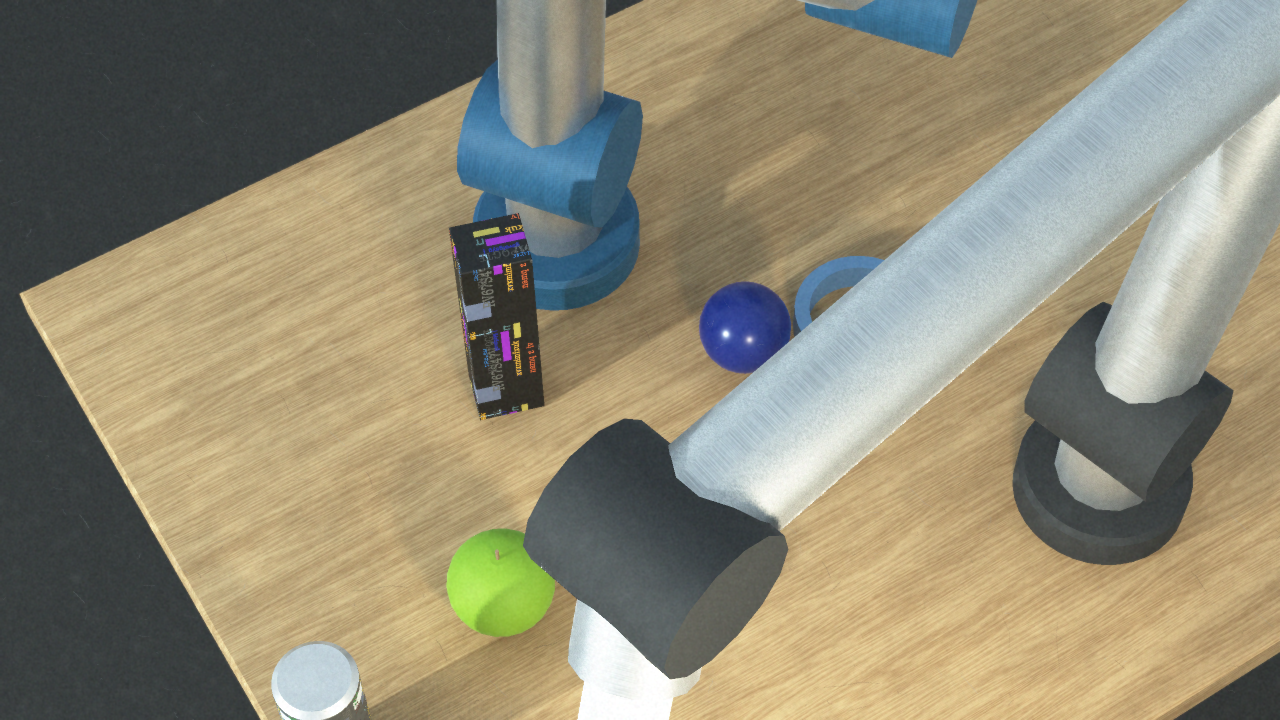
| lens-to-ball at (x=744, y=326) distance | 154 cm |
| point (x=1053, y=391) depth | 142 cm |
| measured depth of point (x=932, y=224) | 114 cm |
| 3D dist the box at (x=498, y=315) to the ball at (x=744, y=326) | 18 cm |
